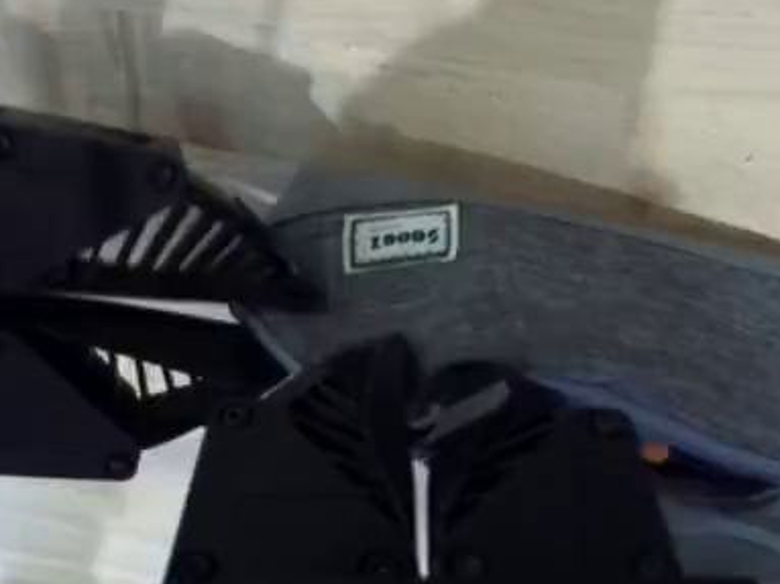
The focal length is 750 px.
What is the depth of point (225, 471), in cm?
13.6
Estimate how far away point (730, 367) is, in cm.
22.5
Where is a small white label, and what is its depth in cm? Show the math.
Location: (396, 237)
Endpoints: (344, 244), (456, 233)
Size in the image = sqrt((456 - 344)^2 + (244 - 233)^2) = 113 px
True size: about 3.5 cm
Distance from the camera = focal length * true size / size in the image = 750 * 3.5 / 113 = 23.2 cm
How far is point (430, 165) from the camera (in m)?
0.285
